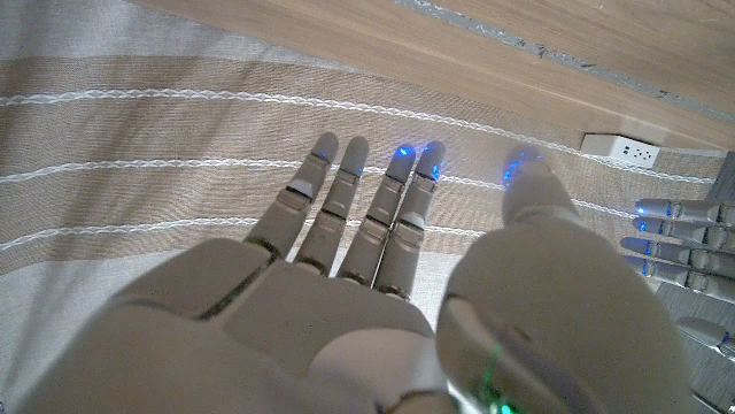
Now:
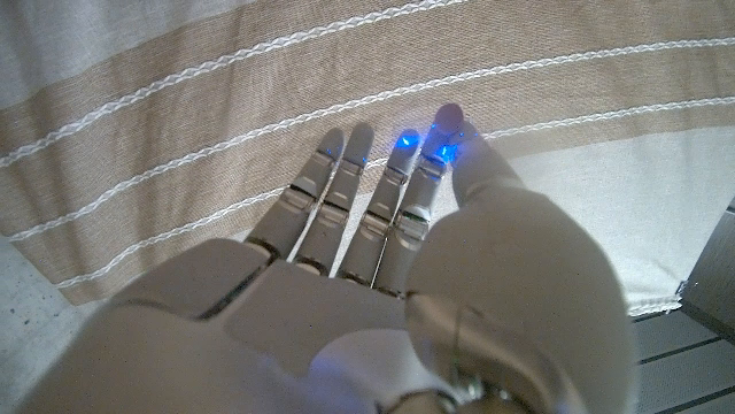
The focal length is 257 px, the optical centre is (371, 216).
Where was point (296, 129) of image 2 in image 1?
[272, 170]
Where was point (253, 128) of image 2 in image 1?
[231, 157]
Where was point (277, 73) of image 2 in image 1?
[269, 120]
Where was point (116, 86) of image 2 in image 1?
[111, 79]
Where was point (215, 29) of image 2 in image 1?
[226, 69]
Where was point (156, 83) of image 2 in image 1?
[152, 90]
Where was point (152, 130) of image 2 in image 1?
[129, 127]
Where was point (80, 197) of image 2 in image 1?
[17, 163]
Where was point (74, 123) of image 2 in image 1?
[49, 95]
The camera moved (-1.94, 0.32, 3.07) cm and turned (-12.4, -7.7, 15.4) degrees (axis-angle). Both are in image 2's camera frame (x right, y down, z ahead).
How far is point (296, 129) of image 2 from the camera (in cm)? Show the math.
In image 1: (272, 170)
Lens distortion: small
Corrected for the turn = (272, 170) rotated by (12.4, 7.7, -15.4) degrees = (290, 138)
Disparity in y = 138 - 129 = 9 px, too small to triangulate
Estimated depth: about 45.3 cm
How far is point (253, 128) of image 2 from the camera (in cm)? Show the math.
In image 1: (231, 157)
Lens distortion: small
Corrected for the turn = (231, 157) rotated by (12.4, 7.7, -15.4) degrees = (249, 137)
Disparity in y = 137 - 128 = 9 px, too small to triangulate
Estimated depth: about 44.1 cm
